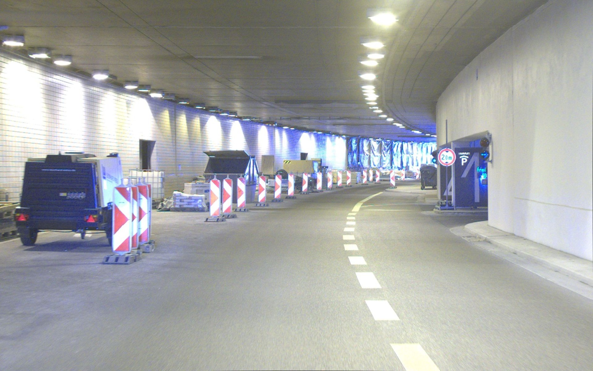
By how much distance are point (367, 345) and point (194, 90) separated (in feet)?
109

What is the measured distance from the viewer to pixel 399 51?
26628 mm

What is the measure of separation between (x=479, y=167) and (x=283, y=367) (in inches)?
1124

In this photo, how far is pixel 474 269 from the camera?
626 inches

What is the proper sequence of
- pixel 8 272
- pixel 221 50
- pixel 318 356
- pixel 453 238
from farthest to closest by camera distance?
1. pixel 221 50
2. pixel 453 238
3. pixel 8 272
4. pixel 318 356

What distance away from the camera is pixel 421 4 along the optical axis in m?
18.7

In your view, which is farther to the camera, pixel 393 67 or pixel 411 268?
pixel 393 67

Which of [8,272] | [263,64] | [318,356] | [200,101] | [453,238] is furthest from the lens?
[200,101]

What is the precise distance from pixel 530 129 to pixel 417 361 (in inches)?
530

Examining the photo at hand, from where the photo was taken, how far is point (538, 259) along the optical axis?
17.2 m

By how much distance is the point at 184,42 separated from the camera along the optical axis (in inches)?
987

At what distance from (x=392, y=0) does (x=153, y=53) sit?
10567 mm

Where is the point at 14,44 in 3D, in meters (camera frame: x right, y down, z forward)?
(-6.40, -3.12, 24.20)

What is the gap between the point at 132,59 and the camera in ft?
95.8

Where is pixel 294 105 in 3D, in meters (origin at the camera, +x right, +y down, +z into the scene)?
(0.00, -3.74, 52.41)

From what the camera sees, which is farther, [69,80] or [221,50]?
[69,80]

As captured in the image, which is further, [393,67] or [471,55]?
[393,67]

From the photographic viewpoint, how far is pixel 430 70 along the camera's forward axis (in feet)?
104

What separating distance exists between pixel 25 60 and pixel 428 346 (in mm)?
19657

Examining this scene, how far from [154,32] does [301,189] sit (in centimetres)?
2867

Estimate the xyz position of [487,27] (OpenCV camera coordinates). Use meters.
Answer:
(4.00, -3.18, 21.93)

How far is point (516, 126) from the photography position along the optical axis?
22906 mm

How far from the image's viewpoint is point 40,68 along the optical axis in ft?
91.6
